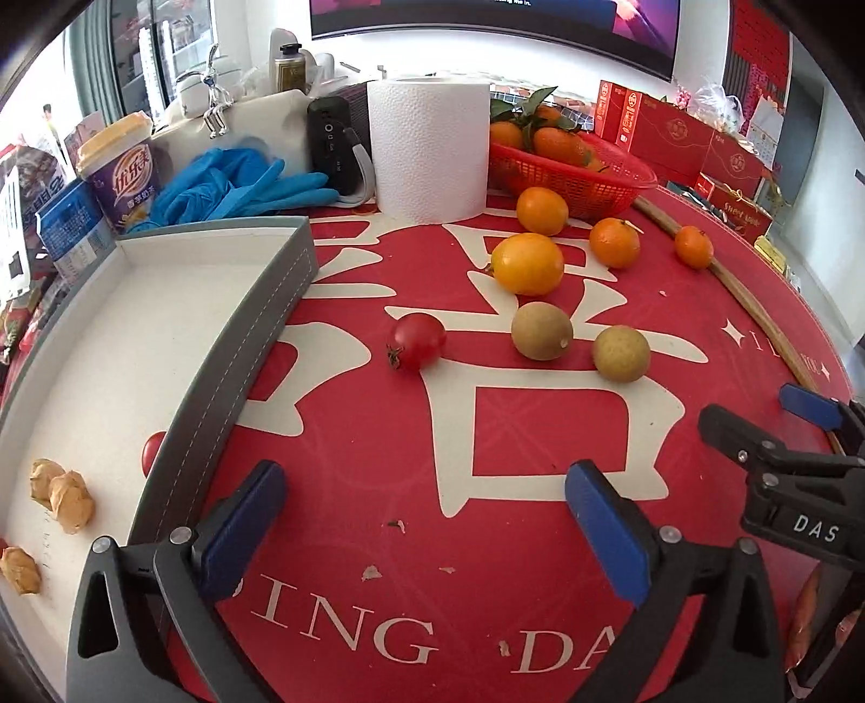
**Is the tray located at 166,333 closer to the image's left edge than to its right edge?**
yes

**If the red basket located at 593,196 were shoved to the right across the picture, would it head toward the middle or the edge?**
the edge

**If we cropped this photo down to only its left half, would the part of the tray located at 166,333 still be in it?**
yes

**Sorting by position in the frame with the highest in the image listed first, which of the cherry tomato located at 416,343 or the paper towel roll comes first?**
the paper towel roll

